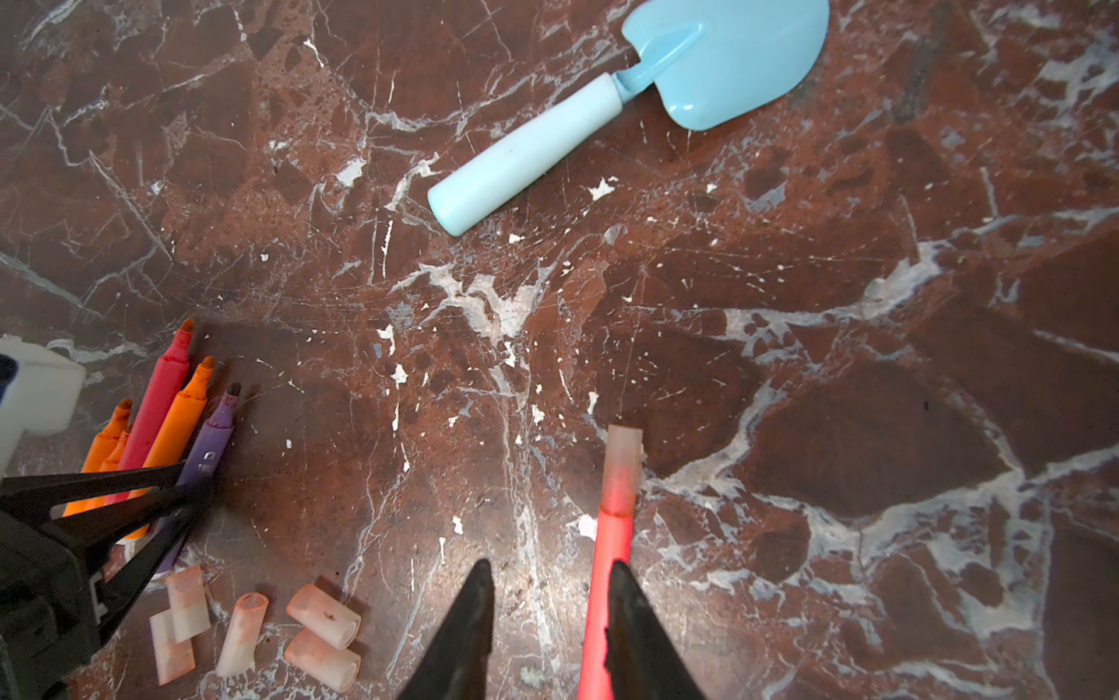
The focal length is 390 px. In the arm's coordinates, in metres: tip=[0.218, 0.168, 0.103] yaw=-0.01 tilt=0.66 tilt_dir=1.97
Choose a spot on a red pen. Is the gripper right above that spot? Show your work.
Red pen: pixel (615, 527)
Going straight down, the gripper lands at: (597, 500)
Offset right in the image ≈ 0.008 m
Offset up in the image ≈ -0.009 m
Image right, in the arm's axes = (cos(yaw), sin(yaw)) = (cos(-0.01), sin(-0.01)) = (1.000, -0.010)
Image up, in the arm's axes = (-sin(yaw), cos(yaw)) = (0.010, 1.000)
Move = offset right × image right + offset up × image up = 0.008 × (1.000, -0.010) + (-0.009) × (0.010, 1.000) = (0.008, -0.009) m
Goal = tip + move = (0.218, 0.168) + (0.008, -0.009) = (0.226, 0.159) m
Distance to move = √(0.008² + (-0.009)²) = 0.012 m
Lined up (within 0.02 m)? 0.012 < 0.02, so yes
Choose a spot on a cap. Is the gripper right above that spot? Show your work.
Cap: pixel (624, 461)
Going straight down, the gripper lands at: (597, 500)
Offset right in the image ≈ 0.013 m
Offset up in the image ≈ 0.016 m
Image right, in the arm's axes = (cos(yaw), sin(yaw)) = (cos(-0.01), sin(-0.01)) = (1.000, -0.010)
Image up, in the arm's axes = (-sin(yaw), cos(yaw)) = (0.010, 1.000)
Move = offset right × image right + offset up × image up = 0.013 × (1.000, -0.010) + 0.016 × (0.010, 1.000) = (0.013, 0.016) m
Goal = tip + move = (0.218, 0.168) + (0.013, 0.016) = (0.231, 0.184) m
Distance to move = √(0.013² + 0.016²) = 0.021 m
Lined up (within 0.02 m)? 0.021 ≥ 0.02, so no
